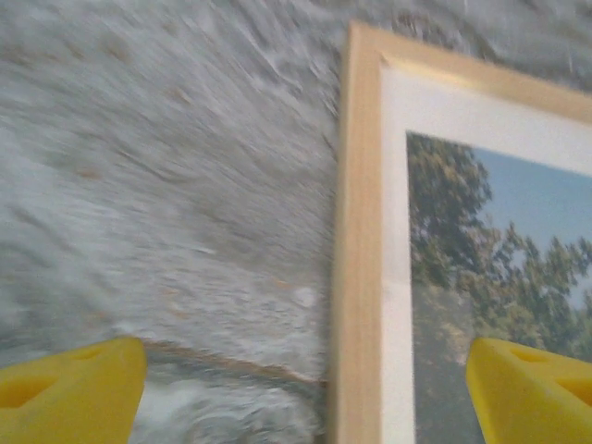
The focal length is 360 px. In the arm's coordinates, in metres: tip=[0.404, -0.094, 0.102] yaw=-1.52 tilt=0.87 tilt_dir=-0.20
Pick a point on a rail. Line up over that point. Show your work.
Rail: pixel (356, 231)
Going straight down, the gripper lands at: (255, 363)
Offset right in the picture ≈ 0.051 m
Offset up in the picture ≈ 0.066 m
Picture right, in the arm's axes = (cos(yaw), sin(yaw)) = (cos(-1.52), sin(-1.52)) = (0.051, -0.999)
Picture up, in the arm's axes = (-sin(yaw), cos(yaw)) = (0.999, 0.051)
Move = offset right · picture right + offset up · picture up = 0.051 · (0.051, -0.999) + 0.066 · (0.999, 0.051) = (0.069, -0.048) m
New position = tip + move = (0.404, -0.094) + (0.069, -0.048) = (0.473, -0.142) m
Distance to move = √(0.069² + (-0.048)²) = 0.084 m
Lined up already (within 0.02 m)? 0.084 ≥ 0.02, so no
